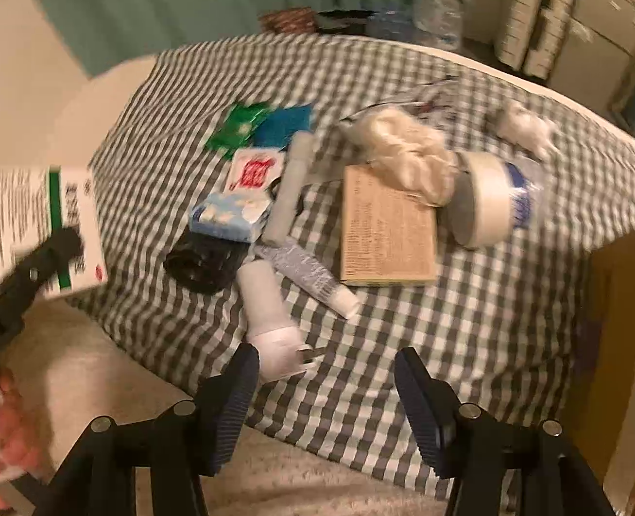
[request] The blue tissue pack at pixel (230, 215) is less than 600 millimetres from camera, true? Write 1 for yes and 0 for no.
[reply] 1
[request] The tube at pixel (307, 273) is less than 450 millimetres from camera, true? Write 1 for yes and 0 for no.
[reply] 1
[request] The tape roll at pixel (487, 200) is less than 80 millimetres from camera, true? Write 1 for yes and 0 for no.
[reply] 0
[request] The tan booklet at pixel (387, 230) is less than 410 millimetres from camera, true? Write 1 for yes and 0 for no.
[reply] 1
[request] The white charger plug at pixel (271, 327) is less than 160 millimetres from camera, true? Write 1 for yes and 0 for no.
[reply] 0
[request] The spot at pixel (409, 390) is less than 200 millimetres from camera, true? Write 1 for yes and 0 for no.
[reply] 1
